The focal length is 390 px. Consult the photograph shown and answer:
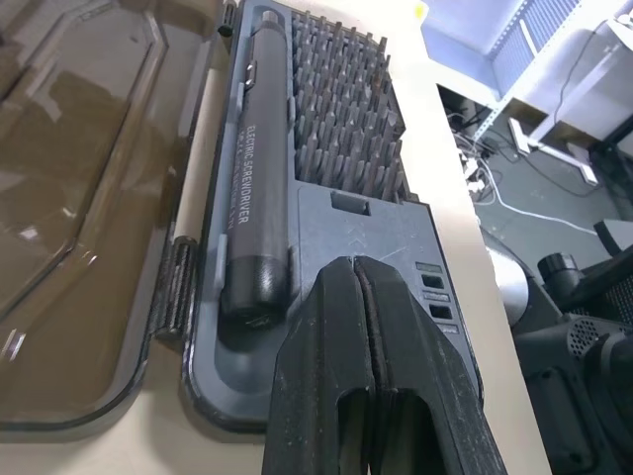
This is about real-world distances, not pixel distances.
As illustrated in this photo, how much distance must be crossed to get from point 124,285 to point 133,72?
91 millimetres

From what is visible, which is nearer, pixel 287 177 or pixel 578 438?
pixel 287 177

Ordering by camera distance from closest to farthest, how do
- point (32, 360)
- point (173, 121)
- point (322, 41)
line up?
point (32, 360), point (173, 121), point (322, 41)

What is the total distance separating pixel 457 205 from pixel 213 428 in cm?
14.4

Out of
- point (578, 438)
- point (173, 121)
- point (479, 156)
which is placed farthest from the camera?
point (479, 156)

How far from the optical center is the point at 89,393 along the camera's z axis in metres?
0.09

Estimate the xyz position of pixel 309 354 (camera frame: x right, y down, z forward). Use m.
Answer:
(-0.001, 0.019, 0.065)

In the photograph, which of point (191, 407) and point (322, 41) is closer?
point (191, 407)

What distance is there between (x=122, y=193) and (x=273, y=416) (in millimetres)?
88

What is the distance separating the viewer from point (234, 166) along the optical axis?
0.12 m

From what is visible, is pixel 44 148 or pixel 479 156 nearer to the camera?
pixel 44 148

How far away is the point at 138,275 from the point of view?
106 millimetres

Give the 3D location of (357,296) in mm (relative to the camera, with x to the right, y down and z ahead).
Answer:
(8, 11, 76)

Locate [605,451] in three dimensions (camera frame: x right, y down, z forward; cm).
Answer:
(16.6, 12.2, 22.1)

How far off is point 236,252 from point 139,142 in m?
0.06

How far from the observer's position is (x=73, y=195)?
4.32 inches

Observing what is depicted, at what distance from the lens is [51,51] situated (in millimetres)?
139

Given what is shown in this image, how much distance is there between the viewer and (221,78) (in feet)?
0.55

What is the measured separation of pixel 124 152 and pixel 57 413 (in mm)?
78

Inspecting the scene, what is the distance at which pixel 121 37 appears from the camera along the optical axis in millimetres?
158

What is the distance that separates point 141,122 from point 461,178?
0.499 feet

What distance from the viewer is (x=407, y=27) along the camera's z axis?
288 millimetres

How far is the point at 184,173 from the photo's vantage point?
0.434 feet
